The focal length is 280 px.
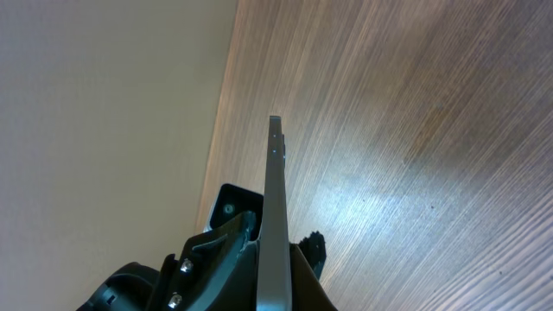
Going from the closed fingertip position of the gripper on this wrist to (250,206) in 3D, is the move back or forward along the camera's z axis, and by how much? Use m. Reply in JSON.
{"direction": "forward", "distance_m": 0.141}

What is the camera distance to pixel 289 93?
1.567 feet

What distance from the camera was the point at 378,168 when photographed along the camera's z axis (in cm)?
40.3

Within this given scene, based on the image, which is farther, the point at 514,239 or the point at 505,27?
the point at 514,239

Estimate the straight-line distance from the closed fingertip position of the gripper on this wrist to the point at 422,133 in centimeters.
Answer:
32.7

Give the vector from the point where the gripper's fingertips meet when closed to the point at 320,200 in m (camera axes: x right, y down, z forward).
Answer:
(0.082, 0.045, 0.389)

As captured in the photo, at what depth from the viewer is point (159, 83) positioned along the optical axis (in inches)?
18.83

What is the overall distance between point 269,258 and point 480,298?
0.411m

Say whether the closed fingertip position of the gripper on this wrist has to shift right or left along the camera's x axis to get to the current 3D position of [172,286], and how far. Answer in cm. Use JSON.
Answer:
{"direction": "left", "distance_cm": 6.0}

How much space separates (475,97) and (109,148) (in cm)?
53.2

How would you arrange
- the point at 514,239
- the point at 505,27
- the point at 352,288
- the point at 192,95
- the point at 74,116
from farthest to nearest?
the point at 192,95 → the point at 352,288 → the point at 74,116 → the point at 514,239 → the point at 505,27

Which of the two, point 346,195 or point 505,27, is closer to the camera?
point 505,27

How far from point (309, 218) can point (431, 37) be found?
33.6cm

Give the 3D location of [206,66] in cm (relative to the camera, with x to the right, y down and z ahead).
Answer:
(-12.9, -16.8, 53.2)

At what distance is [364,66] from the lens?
0.384m

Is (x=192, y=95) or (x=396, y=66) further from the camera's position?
(x=192, y=95)

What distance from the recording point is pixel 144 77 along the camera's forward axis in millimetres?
453

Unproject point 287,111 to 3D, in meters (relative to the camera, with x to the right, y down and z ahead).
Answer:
(0.024, -0.076, 0.489)

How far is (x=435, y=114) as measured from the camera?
34.0 cm

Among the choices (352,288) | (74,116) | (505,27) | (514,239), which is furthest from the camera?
(352,288)

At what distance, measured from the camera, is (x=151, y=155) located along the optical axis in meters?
0.549

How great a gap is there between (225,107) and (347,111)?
281 millimetres

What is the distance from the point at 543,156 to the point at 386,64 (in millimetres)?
193

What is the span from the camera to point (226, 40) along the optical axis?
0.535m

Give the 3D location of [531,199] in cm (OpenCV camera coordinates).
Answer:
(27.7, 4.9, 29.8)

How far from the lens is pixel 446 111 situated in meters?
0.331

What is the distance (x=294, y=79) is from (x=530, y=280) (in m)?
0.399
